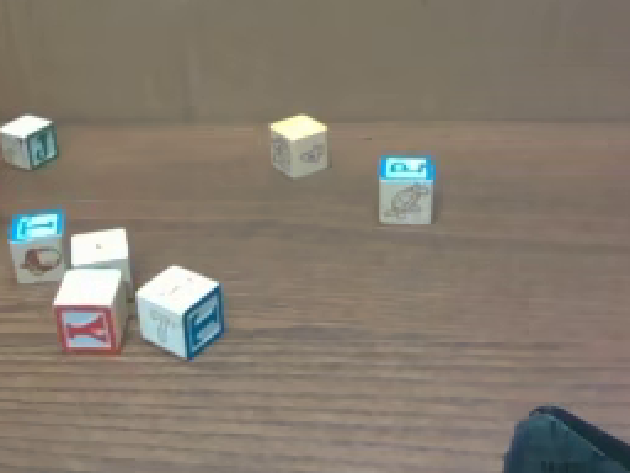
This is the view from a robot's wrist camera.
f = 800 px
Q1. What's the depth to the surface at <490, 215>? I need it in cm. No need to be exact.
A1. 51 centimetres.

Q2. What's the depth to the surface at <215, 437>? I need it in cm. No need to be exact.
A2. 35 centimetres.

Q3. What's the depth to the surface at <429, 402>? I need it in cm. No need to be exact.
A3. 37 centimetres.

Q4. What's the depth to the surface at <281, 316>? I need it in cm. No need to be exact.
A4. 42 centimetres.

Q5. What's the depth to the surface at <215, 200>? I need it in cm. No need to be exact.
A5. 53 centimetres.

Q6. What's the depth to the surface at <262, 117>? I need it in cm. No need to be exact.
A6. 64 centimetres.

